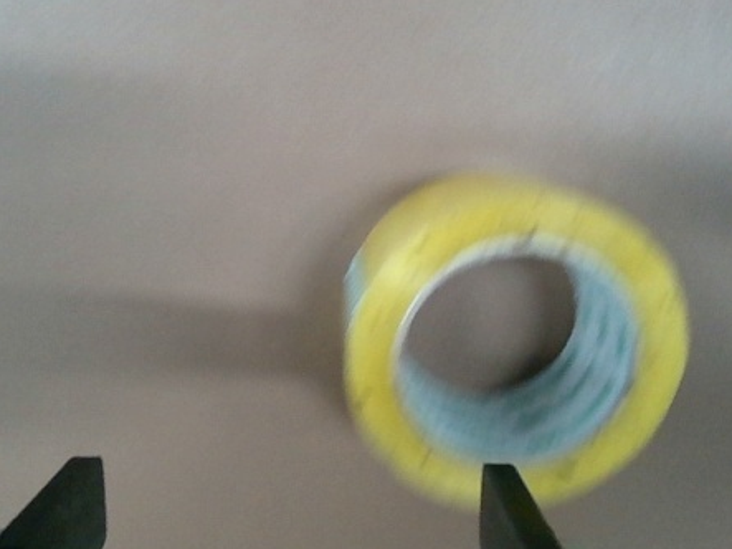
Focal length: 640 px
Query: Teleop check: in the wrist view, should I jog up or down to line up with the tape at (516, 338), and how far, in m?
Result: Up 0.022 m
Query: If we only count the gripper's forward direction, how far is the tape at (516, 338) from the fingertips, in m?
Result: 0.089 m
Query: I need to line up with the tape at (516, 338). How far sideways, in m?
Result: Right 0.082 m
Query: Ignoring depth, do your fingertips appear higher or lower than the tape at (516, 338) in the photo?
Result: Lower
